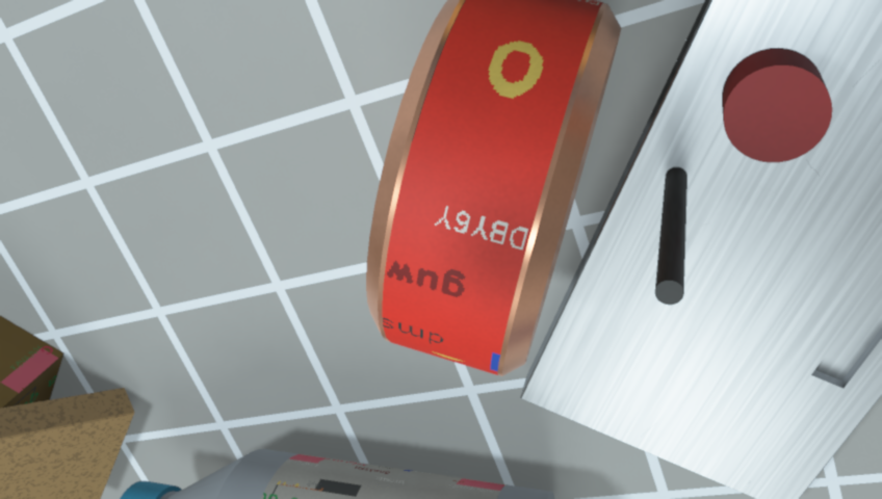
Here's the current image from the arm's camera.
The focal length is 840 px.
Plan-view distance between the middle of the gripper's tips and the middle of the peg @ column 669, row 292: 3.0 centimetres
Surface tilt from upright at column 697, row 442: 90 degrees
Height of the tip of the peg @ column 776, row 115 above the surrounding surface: 1.5 centimetres
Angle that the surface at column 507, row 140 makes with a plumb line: 56 degrees
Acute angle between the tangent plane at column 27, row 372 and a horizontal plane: 90 degrees
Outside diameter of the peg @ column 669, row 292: 0.5 centimetres
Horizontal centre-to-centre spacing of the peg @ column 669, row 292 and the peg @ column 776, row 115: 3.0 centimetres
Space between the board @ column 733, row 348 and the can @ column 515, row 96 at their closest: 0.8 centimetres
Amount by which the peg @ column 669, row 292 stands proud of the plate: 5.8 centimetres
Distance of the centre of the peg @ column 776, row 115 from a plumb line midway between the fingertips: 4.1 centimetres
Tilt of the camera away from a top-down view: 32 degrees
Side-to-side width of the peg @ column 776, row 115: 2.2 centimetres
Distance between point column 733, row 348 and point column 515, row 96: 11.8 centimetres
